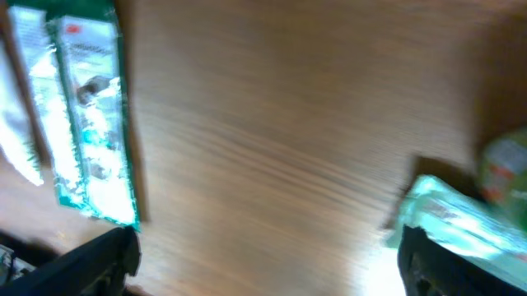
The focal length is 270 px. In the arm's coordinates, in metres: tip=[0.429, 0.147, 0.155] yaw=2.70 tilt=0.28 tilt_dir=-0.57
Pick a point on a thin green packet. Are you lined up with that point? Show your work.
Thin green packet: pixel (469, 228)
Where the gripper would land: (312, 119)
Gap right in the picture: about 0.128 m
Gap up in the picture: about -0.067 m
Picture right, in the arm's axes = (cos(yaw), sin(yaw)) = (cos(2.70), sin(2.70)) = (-0.904, 0.427)
Picture up, in the arm's axes = (-sin(yaw), cos(yaw)) = (-0.427, -0.904)
Move = gap right * picture right + gap up * picture up = 0.128 * (-0.904, 0.427) + (-0.067) * (-0.427, -0.904) = (-0.087, 0.115) m
New position = tip + move = (0.429, 0.147) + (-0.087, 0.115) = (0.342, 0.262) m
Length of the move = sqrt((-0.087)^2 + 0.115^2) = 0.144 m
Lined up (within 0.02 m)? 0.144 >= 0.02, so no
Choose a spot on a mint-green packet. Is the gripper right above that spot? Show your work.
Mint-green packet: pixel (81, 25)
Where the gripper would land: (312, 119)
Gap right in the picture: about -0.227 m
Gap up in the picture: about 0.081 m
Picture right, in the arm's axes = (cos(yaw), sin(yaw)) = (cos(2.70), sin(2.70)) = (-0.904, 0.427)
Picture up, in the arm's axes = (-sin(yaw), cos(yaw)) = (-0.427, -0.904)
Move = gap right * picture right + gap up * picture up = -0.227 * (-0.904, 0.427) + 0.081 * (-0.427, -0.904) = (0.171, -0.170) m
New position = tip + move = (0.429, 0.147) + (0.171, -0.170) = (0.600, -0.023) m
Length of the move = sqrt(0.171^2 + (-0.170)^2) = 0.241 m
Lined up (within 0.02 m)? 0.241 >= 0.02, so no
